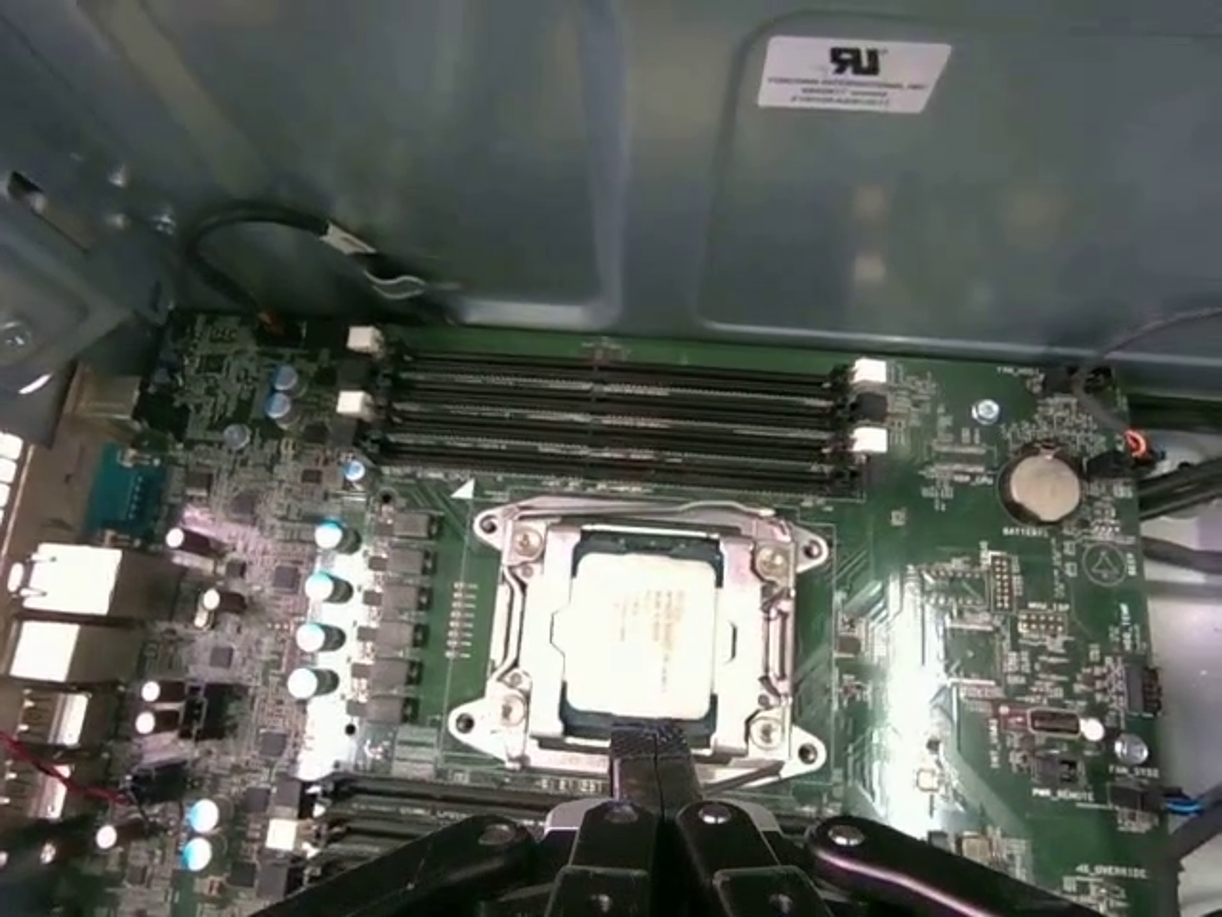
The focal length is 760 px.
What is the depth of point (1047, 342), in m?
0.223
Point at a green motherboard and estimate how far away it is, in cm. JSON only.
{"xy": [974, 692], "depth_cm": 20.9}
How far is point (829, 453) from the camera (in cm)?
22.1
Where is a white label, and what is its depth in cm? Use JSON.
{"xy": [850, 75], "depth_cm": 13.1}
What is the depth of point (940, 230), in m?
0.173
